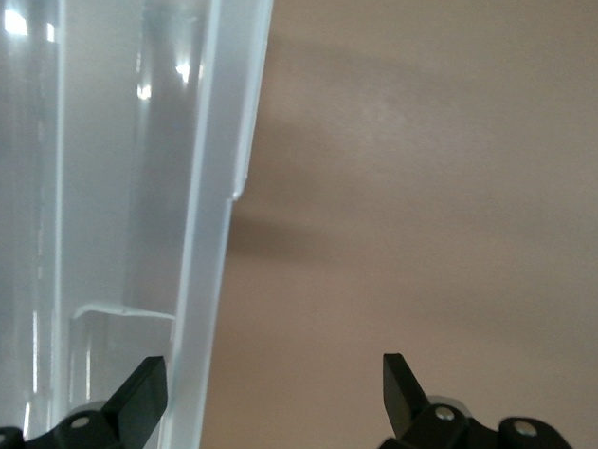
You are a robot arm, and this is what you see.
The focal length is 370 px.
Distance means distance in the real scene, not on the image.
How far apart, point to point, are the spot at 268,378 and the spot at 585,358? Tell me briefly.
About 30.4cm.
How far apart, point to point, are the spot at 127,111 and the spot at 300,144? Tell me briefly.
About 13.5cm.
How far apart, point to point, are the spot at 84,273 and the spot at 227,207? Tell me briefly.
About 20.5cm.
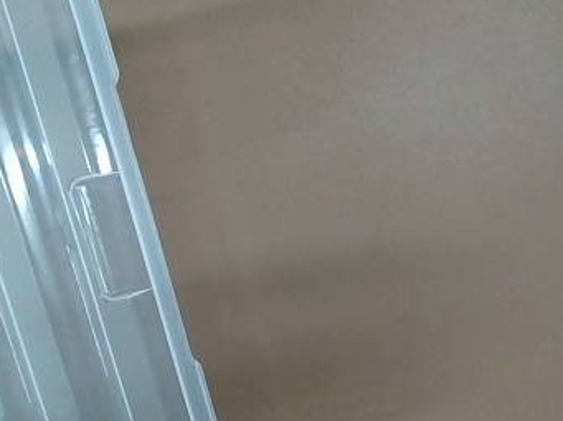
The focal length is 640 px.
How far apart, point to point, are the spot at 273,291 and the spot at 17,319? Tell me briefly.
About 22.9cm.
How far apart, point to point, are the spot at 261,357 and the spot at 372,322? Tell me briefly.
About 11.5cm.
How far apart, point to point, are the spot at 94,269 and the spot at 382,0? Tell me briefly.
About 34.7cm.
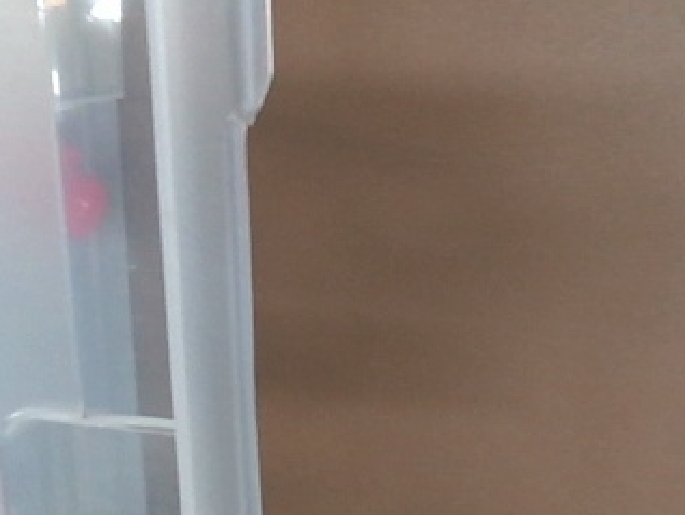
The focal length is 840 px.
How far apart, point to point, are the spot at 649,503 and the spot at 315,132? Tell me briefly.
About 18.3cm.
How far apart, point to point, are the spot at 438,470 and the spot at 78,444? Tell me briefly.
About 13.8cm.
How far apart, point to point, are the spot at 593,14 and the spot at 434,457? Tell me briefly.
About 17.0cm.
